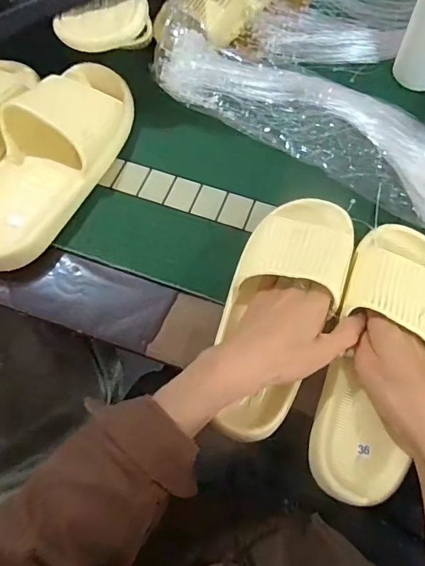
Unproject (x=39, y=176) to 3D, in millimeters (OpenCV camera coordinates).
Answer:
(-182, -115, 485)

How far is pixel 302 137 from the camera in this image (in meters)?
0.500

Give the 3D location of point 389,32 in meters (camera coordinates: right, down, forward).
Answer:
(0.241, -0.342, 0.555)

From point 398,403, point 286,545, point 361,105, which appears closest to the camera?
point 398,403

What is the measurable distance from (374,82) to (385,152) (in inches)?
5.02

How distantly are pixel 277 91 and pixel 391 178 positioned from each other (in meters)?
0.170

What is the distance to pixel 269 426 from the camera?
1.217 ft

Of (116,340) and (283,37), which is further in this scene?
(283,37)

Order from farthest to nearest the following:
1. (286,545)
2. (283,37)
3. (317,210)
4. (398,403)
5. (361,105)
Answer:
(283,37) > (361,105) > (317,210) > (286,545) > (398,403)

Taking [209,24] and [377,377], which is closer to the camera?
[377,377]

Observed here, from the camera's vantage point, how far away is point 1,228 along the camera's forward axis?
0.458 m

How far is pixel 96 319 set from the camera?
0.443 meters

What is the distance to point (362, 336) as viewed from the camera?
362mm

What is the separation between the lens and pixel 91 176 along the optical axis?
479mm

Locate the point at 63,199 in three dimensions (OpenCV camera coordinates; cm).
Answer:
(-15.3, -8.8, 47.3)

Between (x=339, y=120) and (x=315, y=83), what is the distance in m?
0.055

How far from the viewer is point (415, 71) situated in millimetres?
506

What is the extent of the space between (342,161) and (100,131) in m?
0.269

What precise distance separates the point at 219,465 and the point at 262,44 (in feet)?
1.668

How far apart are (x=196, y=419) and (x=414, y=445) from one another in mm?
160

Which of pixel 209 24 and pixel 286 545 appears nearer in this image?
pixel 286 545

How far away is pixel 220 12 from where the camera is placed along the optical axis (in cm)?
53.4

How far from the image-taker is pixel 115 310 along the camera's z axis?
44.5 centimetres
